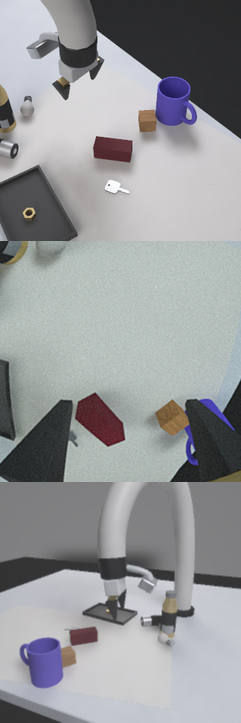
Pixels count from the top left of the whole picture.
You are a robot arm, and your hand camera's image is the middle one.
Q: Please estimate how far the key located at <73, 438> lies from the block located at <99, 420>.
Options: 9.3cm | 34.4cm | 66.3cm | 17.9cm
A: 9.3cm
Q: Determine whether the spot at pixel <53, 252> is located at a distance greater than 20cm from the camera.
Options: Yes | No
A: No
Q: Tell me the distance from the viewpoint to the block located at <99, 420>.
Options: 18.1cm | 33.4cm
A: 18.1cm
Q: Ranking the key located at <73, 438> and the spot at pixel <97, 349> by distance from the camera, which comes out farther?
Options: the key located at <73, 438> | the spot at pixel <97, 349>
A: the key located at <73, 438>
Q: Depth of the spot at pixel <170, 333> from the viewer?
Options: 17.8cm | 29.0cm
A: 17.8cm
